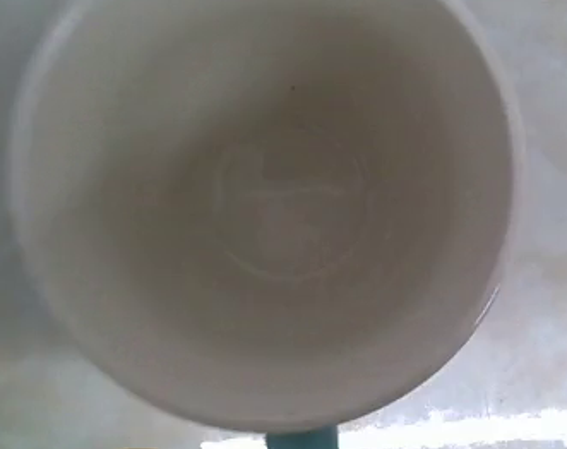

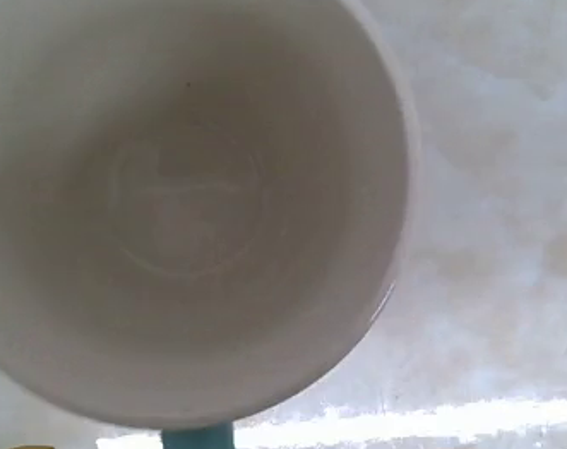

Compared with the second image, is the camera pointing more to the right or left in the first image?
left

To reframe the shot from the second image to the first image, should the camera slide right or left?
left

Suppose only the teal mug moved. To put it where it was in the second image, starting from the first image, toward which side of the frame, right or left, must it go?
left

